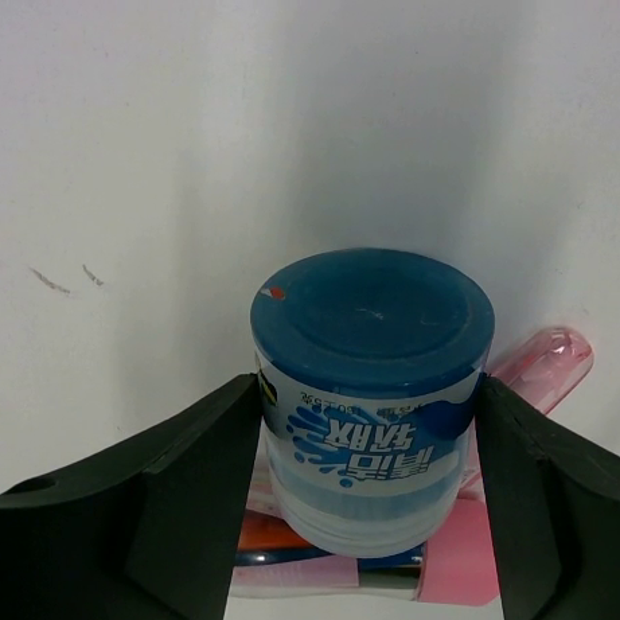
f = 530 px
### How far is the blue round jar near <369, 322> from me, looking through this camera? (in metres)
0.133 m

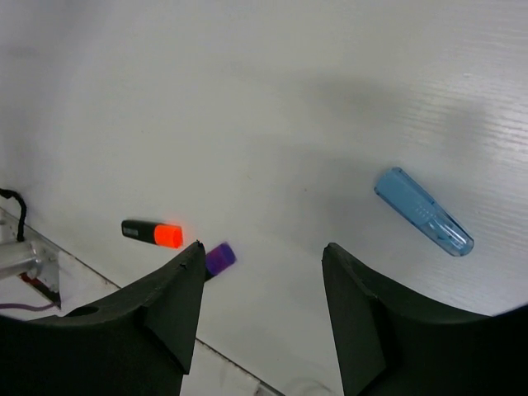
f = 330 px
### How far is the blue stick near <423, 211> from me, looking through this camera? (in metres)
0.245 m

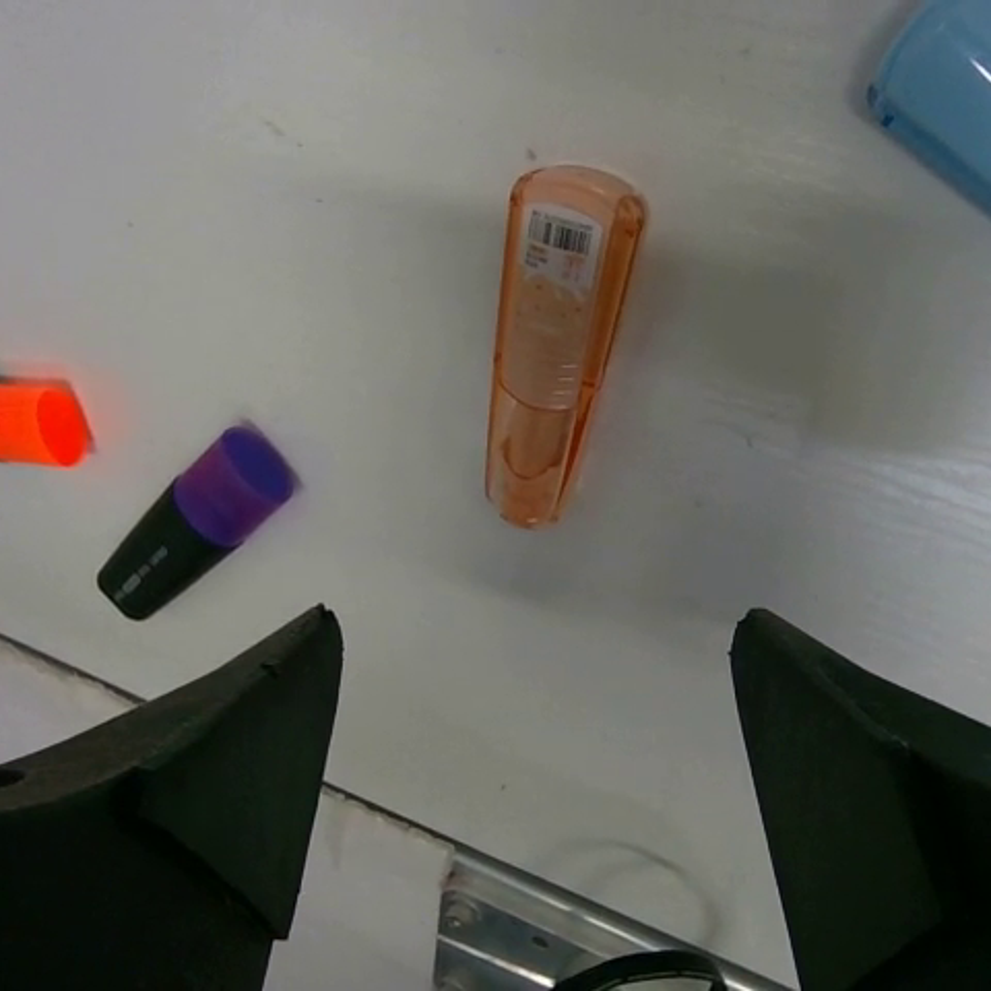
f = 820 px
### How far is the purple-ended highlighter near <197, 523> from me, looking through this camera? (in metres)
0.239 m

